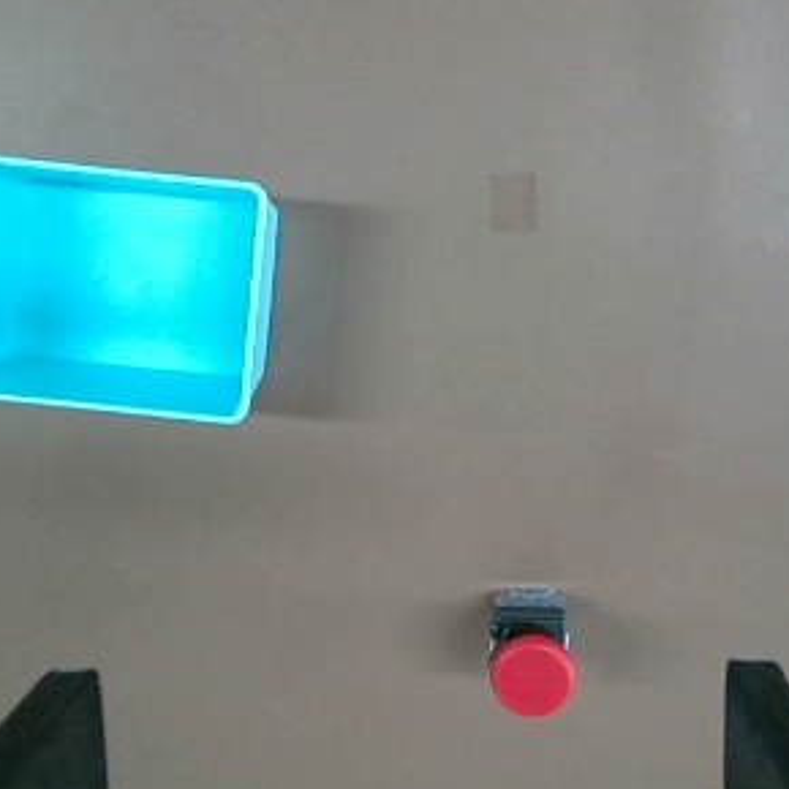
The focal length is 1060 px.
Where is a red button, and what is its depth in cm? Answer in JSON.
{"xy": [529, 667], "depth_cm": 48.1}
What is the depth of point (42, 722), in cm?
13.1
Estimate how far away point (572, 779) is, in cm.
56.0
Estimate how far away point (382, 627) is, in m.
0.552
